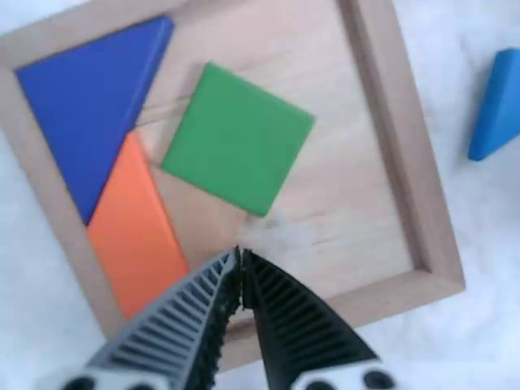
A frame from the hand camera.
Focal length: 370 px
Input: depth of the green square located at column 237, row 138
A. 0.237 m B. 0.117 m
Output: B
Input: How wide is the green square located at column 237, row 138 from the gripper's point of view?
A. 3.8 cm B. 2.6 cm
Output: A
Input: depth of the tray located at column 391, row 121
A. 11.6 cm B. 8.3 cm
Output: A
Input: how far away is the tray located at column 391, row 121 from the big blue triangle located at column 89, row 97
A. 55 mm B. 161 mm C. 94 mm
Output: C
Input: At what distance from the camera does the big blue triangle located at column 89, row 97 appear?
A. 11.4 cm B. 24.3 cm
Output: A
